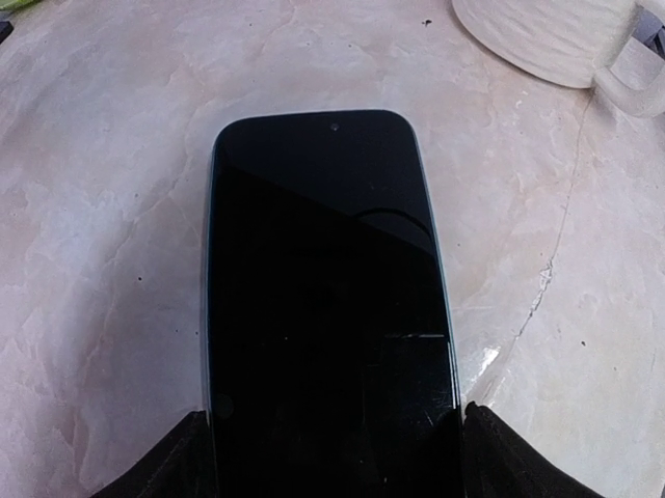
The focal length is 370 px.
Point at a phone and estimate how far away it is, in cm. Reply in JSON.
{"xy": [334, 381], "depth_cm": 9.9}
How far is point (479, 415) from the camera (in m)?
0.08
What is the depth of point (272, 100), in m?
0.14
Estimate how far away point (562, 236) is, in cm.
12.3
